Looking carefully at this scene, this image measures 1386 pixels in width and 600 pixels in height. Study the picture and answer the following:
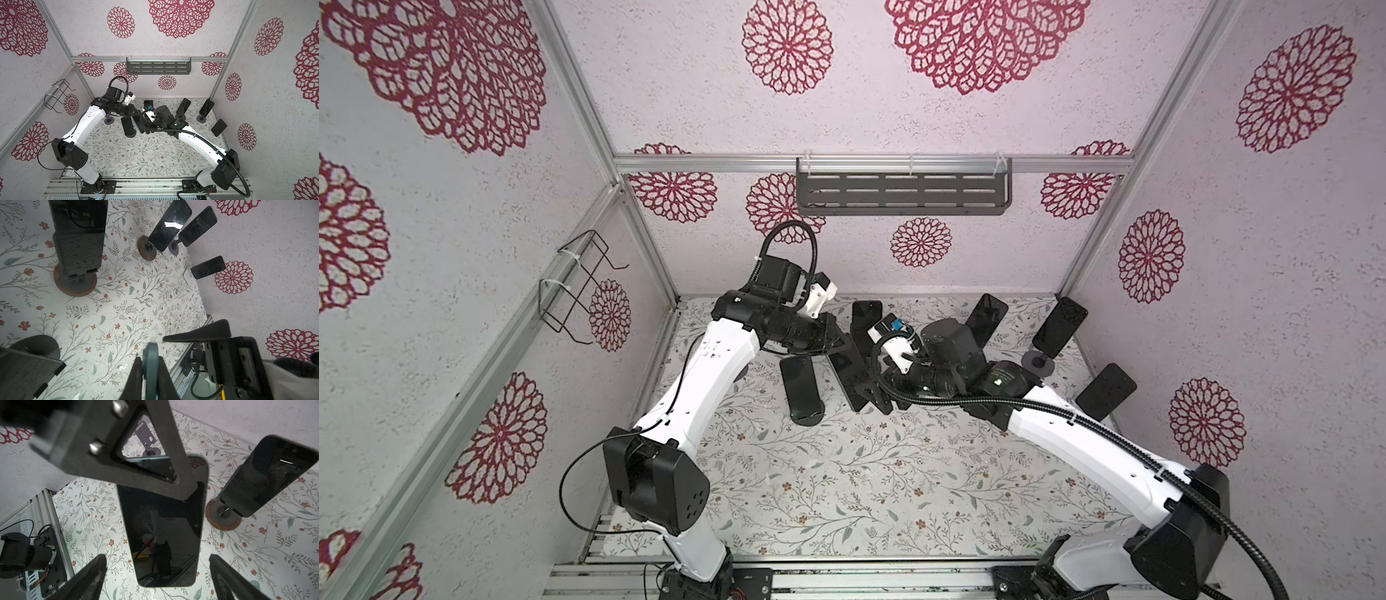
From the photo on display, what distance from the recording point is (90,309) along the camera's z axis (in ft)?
1.001

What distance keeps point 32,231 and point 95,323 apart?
0.239m

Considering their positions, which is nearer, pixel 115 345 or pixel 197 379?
pixel 115 345

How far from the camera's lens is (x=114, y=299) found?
350mm

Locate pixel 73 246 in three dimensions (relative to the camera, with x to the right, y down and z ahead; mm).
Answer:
(-123, -79, 181)

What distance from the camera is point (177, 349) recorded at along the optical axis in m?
0.512

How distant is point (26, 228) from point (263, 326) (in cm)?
97.5

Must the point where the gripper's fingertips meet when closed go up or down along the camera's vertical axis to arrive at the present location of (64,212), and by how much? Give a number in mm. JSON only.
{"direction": "up", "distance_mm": 152}

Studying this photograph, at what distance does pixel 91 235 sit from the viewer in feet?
0.608

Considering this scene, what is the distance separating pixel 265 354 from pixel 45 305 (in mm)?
1007

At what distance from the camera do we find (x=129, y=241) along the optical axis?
1.328ft

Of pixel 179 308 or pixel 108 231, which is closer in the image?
pixel 108 231

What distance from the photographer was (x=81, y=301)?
0.294 m

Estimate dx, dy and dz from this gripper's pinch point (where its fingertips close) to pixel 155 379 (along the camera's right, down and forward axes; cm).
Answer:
(0.4, -0.6, -2.7)

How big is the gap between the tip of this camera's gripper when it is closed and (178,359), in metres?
0.483

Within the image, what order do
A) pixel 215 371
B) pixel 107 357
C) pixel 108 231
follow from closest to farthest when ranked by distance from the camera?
pixel 215 371
pixel 107 357
pixel 108 231

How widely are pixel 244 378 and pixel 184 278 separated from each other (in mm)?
517

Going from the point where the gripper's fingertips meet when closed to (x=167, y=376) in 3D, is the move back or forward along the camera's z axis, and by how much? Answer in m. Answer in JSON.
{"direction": "back", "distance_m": 0.025}

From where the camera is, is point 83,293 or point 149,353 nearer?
point 149,353

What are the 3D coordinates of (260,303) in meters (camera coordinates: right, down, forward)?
(0.557, 0.021, 0.560)

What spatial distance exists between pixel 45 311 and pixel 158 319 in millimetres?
341

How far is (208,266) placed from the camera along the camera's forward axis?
537mm

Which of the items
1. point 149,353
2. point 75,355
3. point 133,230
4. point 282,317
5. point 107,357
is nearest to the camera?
point 149,353

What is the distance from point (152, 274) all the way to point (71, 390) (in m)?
0.406

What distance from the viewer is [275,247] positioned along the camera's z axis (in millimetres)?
460

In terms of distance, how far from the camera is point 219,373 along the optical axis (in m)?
0.151

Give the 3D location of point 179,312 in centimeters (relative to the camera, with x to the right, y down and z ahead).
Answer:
(14.6, 6.2, 54.8)
